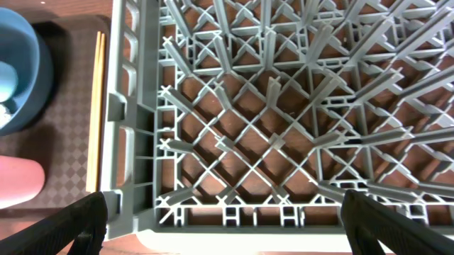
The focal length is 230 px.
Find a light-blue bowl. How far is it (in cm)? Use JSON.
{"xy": [24, 50], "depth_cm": 36.5}
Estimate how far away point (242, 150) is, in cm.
29.9
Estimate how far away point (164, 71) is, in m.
0.328
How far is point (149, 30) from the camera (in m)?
0.301
